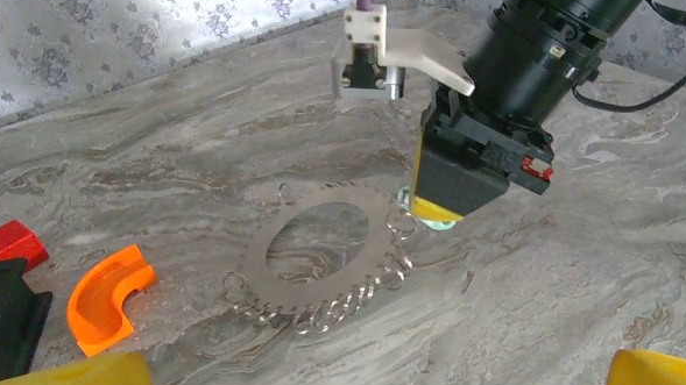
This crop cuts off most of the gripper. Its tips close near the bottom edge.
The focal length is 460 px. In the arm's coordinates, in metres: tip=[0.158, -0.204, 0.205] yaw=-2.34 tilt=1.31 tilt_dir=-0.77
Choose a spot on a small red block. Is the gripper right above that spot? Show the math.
Small red block: pixel (12, 242)
Where the gripper would land: below the picture
Offset right in the picture ≈ -0.277 m
Offset up in the picture ≈ 0.195 m
Picture right, in the arm's axes = (cos(yaw), sin(yaw)) = (cos(-2.34), sin(-2.34)) = (-0.696, -0.718)
Picture up, in the arm's axes = (-sin(yaw), cos(yaw)) = (0.718, -0.696)
Move = offset right × picture right + offset up × picture up = -0.277 × (-0.696, -0.718) + 0.195 × (0.718, -0.696) = (0.333, 0.063) m
New position = tip + move = (0.158, -0.204) + (0.333, 0.063) = (0.491, -0.141) m
Length of the move = √(0.333² + 0.063²) = 0.339 m
Lined up (within 0.02 m)? 0.339 ≥ 0.02, so no
